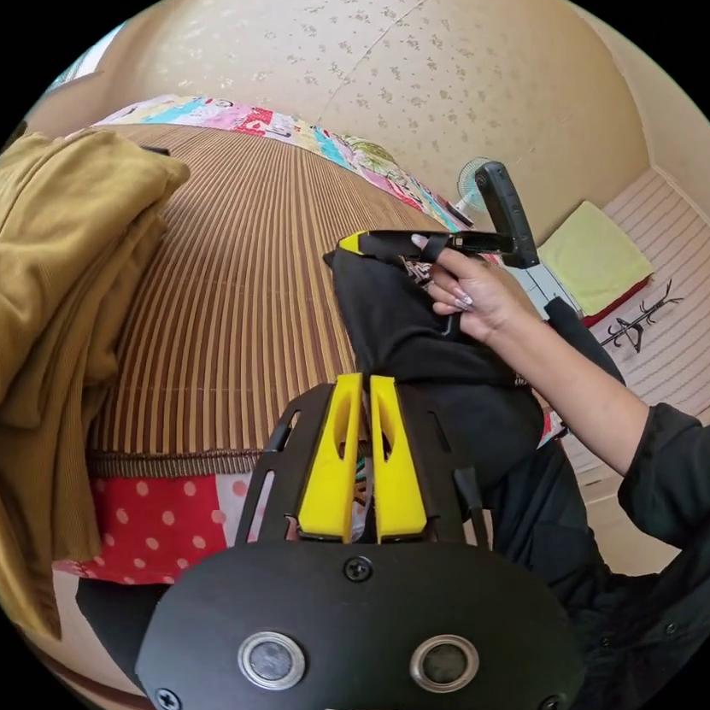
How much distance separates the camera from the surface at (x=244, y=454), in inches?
Its depth is about 6.6 inches.

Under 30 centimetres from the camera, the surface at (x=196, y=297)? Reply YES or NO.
YES

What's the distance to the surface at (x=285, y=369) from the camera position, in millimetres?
Depth: 232 millimetres.

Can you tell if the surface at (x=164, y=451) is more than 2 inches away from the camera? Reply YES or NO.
YES

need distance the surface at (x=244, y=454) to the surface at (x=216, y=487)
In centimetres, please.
roughly 3.4 centimetres

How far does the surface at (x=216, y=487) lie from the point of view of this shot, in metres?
0.147 metres.

